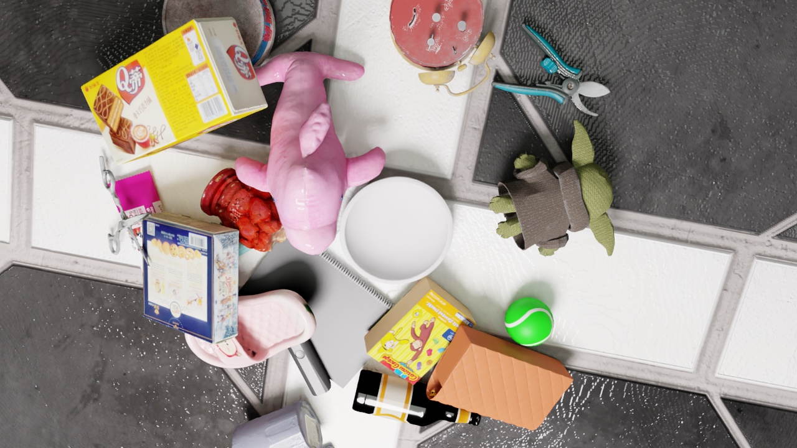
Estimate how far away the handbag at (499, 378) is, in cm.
79.2
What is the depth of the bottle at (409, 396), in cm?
81.7
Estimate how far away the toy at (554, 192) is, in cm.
73.1
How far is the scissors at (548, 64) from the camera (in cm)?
72.6
